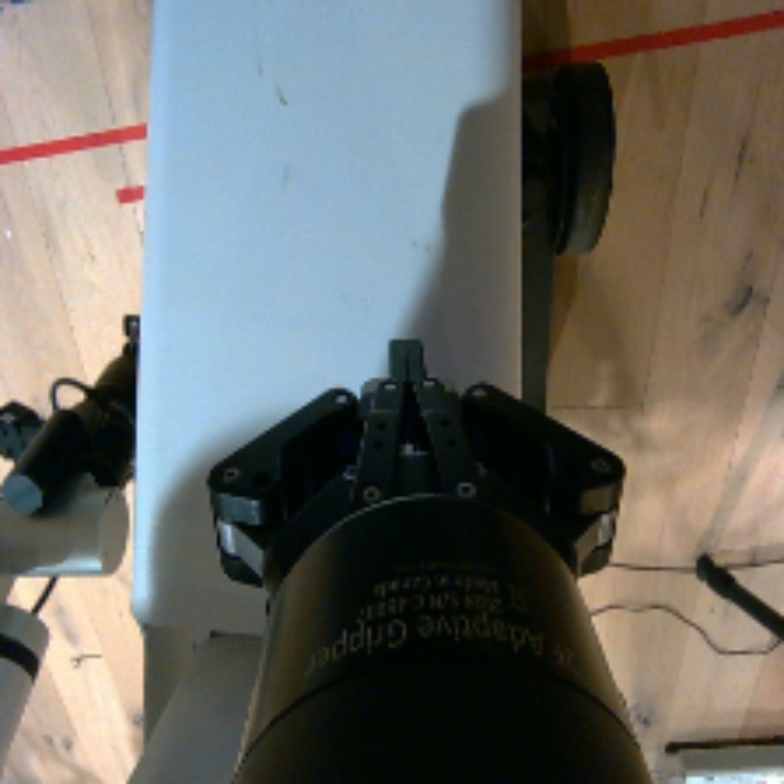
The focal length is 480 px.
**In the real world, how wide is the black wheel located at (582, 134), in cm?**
5.8 cm

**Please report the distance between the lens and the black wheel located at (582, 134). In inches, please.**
20.1 in

